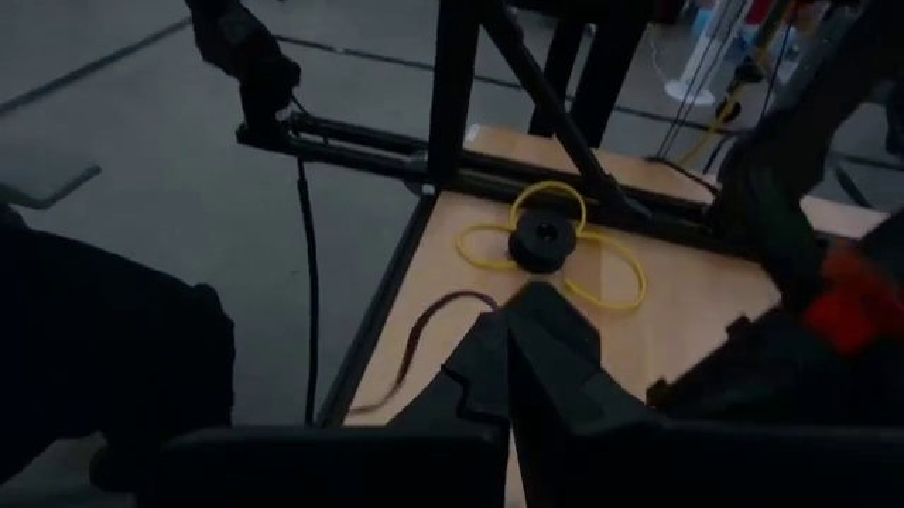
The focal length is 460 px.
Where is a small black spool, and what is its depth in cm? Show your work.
Location: (544, 239)
Opposite edges: (526, 270), (557, 214)
Apparent size = sqrt((557 - 526)**2 + (270 - 214)**2) = 64 px
Physical size ~ 7.0 cm
Depth = focal length * physical size / apparent size = 460 * 7.0 / 64 = 50.3 cm
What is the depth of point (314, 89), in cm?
220.7
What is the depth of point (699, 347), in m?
0.45
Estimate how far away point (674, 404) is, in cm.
16.6
